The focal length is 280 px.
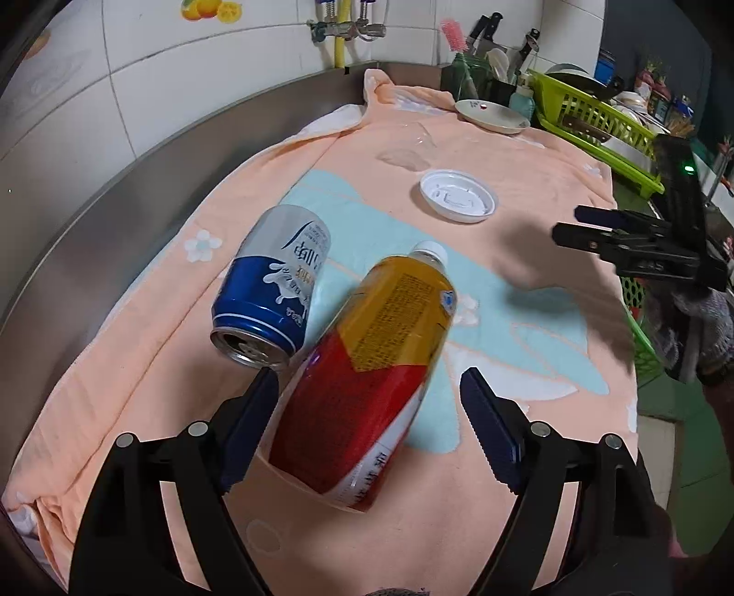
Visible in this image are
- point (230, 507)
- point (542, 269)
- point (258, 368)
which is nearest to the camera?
point (230, 507)

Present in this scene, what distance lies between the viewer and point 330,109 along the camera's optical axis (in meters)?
0.452

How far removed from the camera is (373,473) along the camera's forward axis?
0.099 m

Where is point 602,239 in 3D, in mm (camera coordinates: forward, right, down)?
(148, 166, -41)

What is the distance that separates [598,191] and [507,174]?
221 mm

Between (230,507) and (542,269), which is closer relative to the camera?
(230,507)

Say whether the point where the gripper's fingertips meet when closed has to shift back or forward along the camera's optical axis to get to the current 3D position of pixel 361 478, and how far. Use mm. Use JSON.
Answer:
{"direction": "back", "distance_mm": 34}

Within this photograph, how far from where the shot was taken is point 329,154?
0.390 m

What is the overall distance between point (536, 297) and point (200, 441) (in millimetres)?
270

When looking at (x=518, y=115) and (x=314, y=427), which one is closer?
(x=314, y=427)

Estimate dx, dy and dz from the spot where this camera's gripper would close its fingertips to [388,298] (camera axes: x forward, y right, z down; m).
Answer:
(0.021, 0.010, -0.034)

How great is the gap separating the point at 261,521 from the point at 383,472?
100 millimetres

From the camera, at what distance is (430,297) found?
0.510 ft

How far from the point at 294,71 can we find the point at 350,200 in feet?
0.949

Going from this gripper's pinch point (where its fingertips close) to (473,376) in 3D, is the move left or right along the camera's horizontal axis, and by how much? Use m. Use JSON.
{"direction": "right", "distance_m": 0.041}

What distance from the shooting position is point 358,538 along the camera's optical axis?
123 millimetres

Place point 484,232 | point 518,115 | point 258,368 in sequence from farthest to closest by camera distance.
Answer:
point 518,115
point 484,232
point 258,368

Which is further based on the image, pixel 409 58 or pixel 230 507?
pixel 409 58

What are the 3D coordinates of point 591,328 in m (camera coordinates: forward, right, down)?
(0.212, 0.215, 0.030)

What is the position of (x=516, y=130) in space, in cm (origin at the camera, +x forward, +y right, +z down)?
(48.8, 32.8, -37.1)

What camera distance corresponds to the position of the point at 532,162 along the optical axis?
408mm

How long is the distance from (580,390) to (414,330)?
168 mm

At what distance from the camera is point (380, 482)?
0.102 metres

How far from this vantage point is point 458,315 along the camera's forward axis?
221mm

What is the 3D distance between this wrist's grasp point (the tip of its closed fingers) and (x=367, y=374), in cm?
0.7

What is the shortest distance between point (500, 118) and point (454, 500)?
2.410 feet

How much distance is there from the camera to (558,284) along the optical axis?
0.242 metres
